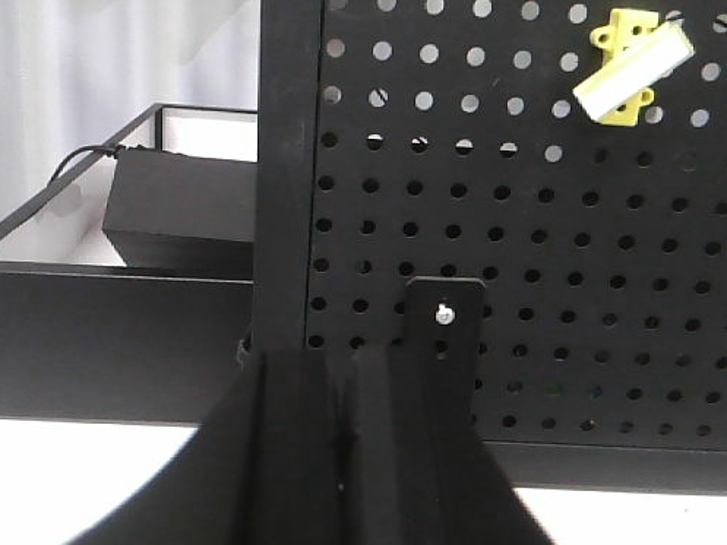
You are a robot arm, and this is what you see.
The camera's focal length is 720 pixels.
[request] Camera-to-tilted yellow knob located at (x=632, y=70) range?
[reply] 22.6cm
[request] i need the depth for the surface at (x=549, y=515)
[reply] 30.3cm
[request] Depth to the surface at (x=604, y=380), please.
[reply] 29.0cm
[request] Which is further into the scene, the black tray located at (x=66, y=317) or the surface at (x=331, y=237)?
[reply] the black tray located at (x=66, y=317)
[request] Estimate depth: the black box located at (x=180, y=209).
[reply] 30.8cm
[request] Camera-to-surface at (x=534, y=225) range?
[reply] 26.3cm
